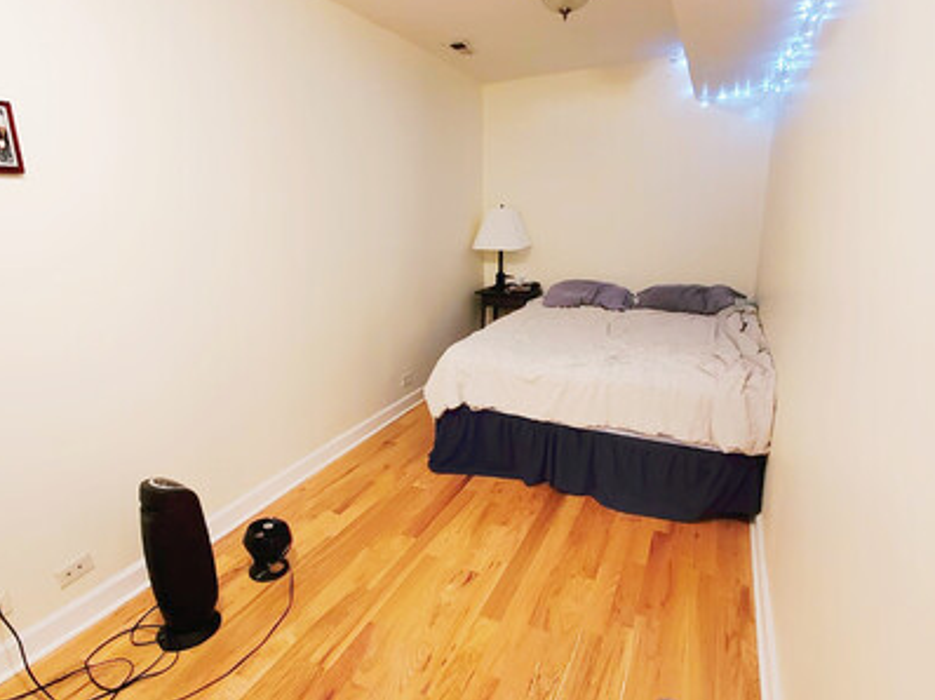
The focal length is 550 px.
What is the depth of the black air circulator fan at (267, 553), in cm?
208.8
